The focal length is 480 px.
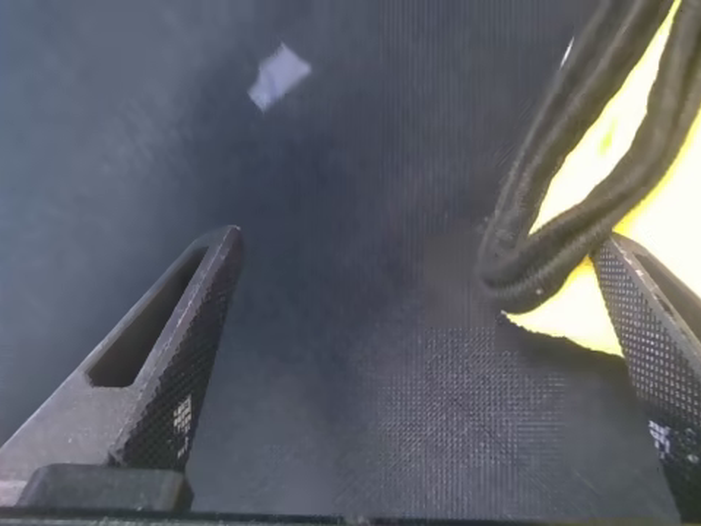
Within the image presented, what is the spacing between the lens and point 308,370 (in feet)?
0.594

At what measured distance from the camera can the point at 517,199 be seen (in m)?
0.157

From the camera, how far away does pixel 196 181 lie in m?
0.203

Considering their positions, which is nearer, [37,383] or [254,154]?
[254,154]

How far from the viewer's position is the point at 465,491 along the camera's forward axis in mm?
159

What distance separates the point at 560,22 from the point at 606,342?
4.31 inches

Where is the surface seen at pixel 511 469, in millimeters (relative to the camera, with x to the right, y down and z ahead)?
(54, 69, 155)

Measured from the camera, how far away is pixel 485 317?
0.161 m

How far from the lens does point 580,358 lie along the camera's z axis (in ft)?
0.497

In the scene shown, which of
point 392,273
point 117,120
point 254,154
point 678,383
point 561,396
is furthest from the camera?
point 117,120

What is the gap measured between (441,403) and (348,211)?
0.255ft

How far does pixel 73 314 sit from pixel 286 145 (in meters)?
0.126

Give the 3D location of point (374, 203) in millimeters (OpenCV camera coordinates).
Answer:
(9, -22, 176)

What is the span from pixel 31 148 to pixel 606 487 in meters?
0.281

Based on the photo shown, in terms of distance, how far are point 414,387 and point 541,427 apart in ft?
0.145

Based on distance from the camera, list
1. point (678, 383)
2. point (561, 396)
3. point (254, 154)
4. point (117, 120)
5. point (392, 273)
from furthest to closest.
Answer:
point (117, 120) > point (254, 154) > point (392, 273) > point (561, 396) > point (678, 383)

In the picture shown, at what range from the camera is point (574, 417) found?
0.150 m

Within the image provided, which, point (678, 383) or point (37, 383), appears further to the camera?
point (37, 383)

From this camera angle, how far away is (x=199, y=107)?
205mm

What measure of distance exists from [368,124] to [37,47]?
0.581ft

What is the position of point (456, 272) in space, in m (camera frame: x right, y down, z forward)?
(0.037, 0.003, 0.165)

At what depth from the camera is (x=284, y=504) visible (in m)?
0.181

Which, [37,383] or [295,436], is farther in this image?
[37,383]
